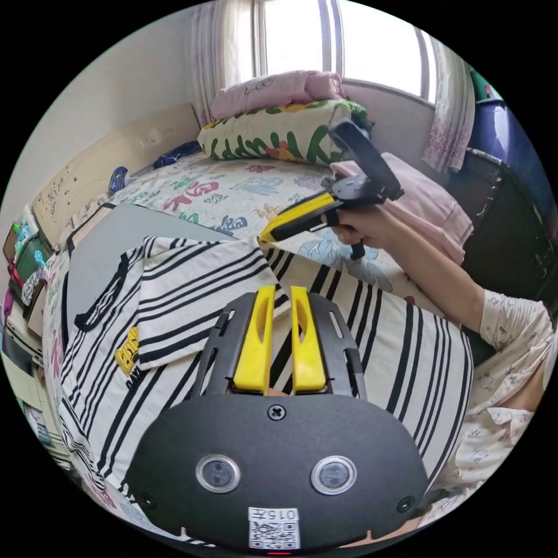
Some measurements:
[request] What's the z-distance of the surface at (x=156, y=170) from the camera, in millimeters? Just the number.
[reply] 954
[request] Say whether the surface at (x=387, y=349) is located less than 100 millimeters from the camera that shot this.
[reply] no
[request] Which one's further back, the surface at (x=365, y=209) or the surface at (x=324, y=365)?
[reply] surface at (x=365, y=209)
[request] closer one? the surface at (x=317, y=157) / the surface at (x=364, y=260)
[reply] surface at (x=364, y=260)
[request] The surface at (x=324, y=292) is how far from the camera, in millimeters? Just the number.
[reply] 225
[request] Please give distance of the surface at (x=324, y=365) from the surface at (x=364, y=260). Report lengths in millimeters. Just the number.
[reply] 267
